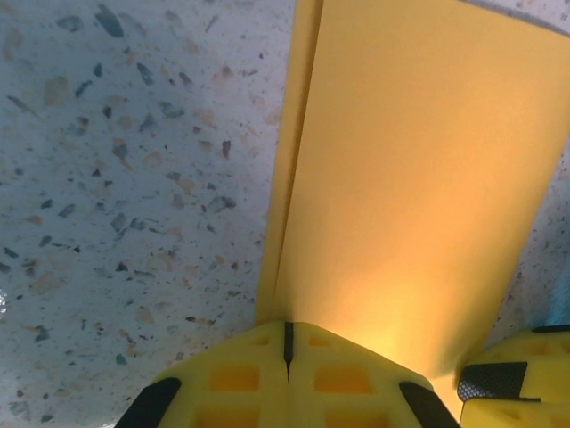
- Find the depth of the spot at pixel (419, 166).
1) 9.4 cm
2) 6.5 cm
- 1) 9.4 cm
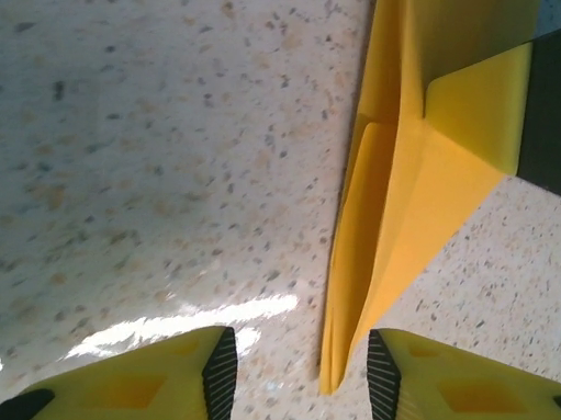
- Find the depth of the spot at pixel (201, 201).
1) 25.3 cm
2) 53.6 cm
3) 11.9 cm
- 3) 11.9 cm
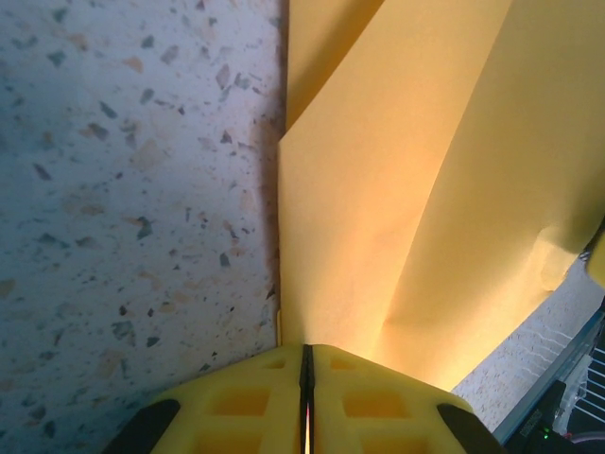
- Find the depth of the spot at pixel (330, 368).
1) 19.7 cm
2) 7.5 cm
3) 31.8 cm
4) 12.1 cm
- 2) 7.5 cm
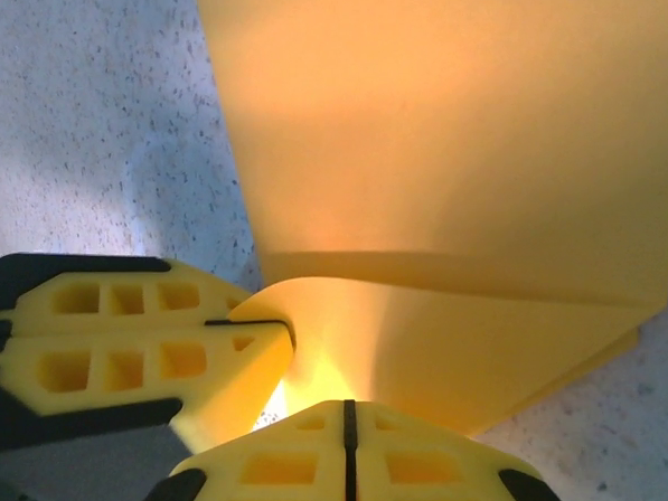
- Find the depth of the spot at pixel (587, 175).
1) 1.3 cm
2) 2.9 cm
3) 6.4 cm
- 3) 6.4 cm
